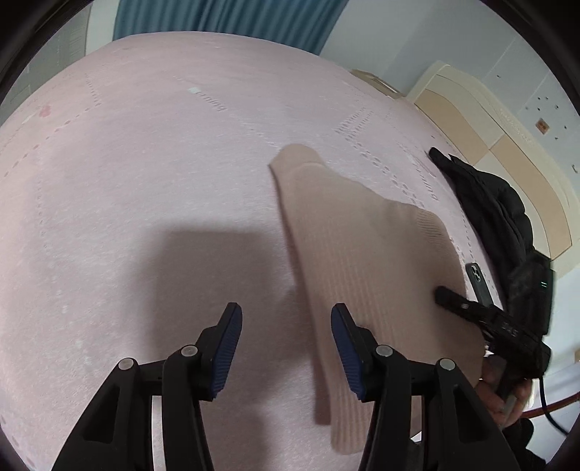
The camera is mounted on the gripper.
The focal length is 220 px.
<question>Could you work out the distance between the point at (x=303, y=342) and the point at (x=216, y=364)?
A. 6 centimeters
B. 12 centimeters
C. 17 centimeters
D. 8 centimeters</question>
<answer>B</answer>
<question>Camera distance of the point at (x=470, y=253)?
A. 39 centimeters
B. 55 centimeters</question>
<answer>A</answer>
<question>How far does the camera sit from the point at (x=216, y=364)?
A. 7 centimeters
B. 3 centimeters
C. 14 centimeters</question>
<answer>A</answer>
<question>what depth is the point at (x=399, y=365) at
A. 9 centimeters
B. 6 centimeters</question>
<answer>B</answer>
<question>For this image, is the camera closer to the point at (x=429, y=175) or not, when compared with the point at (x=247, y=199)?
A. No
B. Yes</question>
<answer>A</answer>
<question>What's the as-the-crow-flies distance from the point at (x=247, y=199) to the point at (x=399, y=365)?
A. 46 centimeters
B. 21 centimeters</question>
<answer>B</answer>
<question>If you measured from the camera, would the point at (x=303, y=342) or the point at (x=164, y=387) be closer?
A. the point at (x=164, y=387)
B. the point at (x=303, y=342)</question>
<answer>A</answer>
